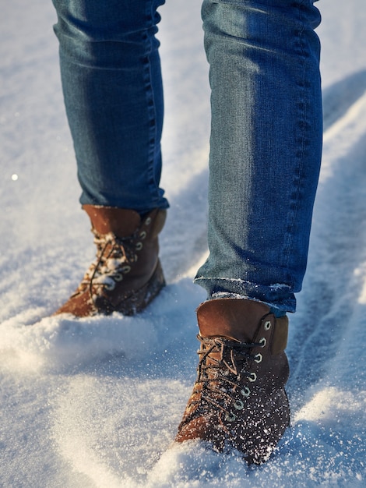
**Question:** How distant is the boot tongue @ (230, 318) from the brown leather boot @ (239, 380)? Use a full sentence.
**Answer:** Measured point to point, the brown leather boot @ (239, 380) and the boot tongue @ (230, 318) are 2.8 inches apart.

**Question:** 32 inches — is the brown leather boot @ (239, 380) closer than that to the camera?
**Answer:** Nope.

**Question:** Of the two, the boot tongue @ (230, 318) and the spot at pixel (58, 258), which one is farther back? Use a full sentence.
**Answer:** Comparing how far the boot tongue @ (230, 318) and the spot at pixel (58, 258) are from the camera, the farther is the spot at pixel (58, 258).

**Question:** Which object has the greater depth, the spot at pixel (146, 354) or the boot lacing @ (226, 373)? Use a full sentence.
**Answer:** Comparing how far the spot at pixel (146, 354) and the boot lacing @ (226, 373) are from the camera, the farther is the spot at pixel (146, 354).

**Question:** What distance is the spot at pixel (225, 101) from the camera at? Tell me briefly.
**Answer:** The depth of the spot at pixel (225, 101) is 41.0 inches.

